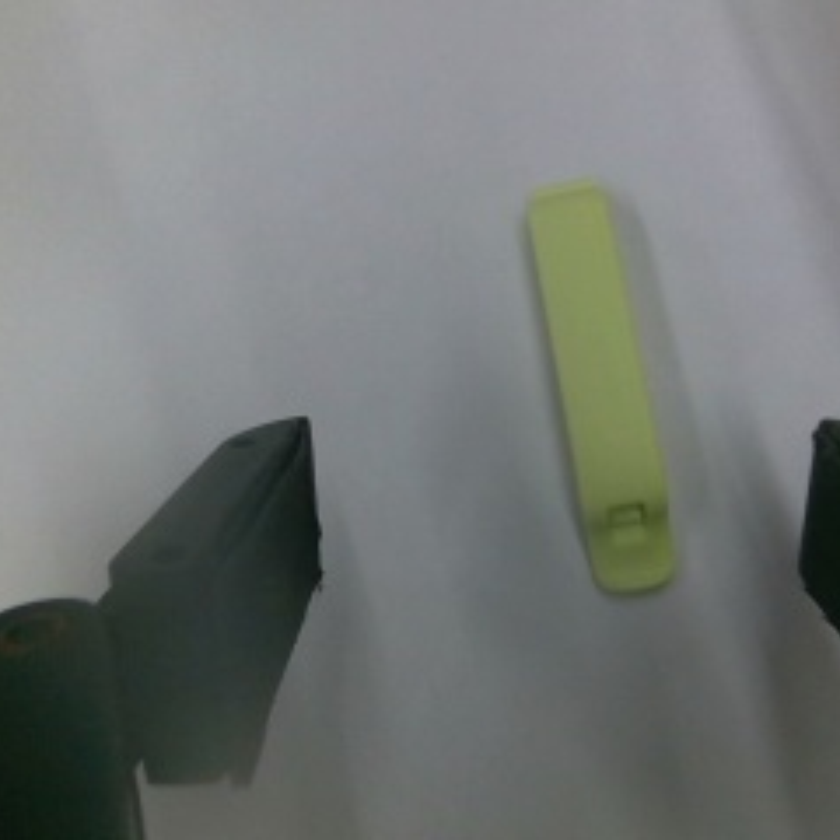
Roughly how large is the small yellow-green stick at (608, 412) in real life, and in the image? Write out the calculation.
True size ≈ 6.8 cm
Opposite edges: (567, 183), (640, 589)
Size in pixels = √((640 - 567)² + (589 - 183)²) = 413 px
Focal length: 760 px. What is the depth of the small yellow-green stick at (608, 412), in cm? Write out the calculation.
Depth = focal length · true size / size in pixels = 760 · 6.8 / 413 = 12.5 cm
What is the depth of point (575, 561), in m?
0.13
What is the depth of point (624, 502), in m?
0.12
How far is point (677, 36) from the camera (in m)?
0.14
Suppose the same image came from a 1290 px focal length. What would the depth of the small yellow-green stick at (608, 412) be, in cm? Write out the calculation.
Depth = focal length · true size / size in pixels = 1290 · 6.8 / 413 = 21.2 cm
